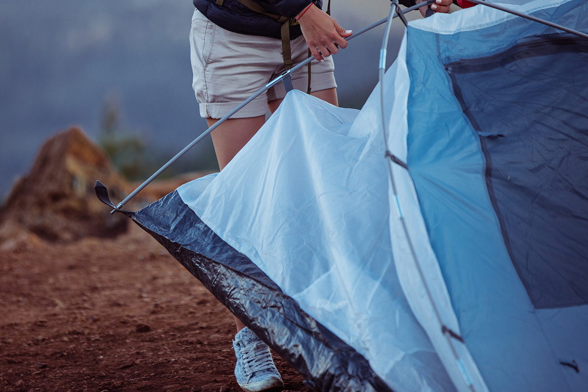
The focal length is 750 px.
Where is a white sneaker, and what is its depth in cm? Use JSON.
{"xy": [255, 363], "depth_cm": 186.2}
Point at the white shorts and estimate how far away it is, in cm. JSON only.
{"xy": [245, 70], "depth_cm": 188.1}
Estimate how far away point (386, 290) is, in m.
1.475
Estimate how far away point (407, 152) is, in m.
1.530
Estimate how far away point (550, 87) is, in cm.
165.7
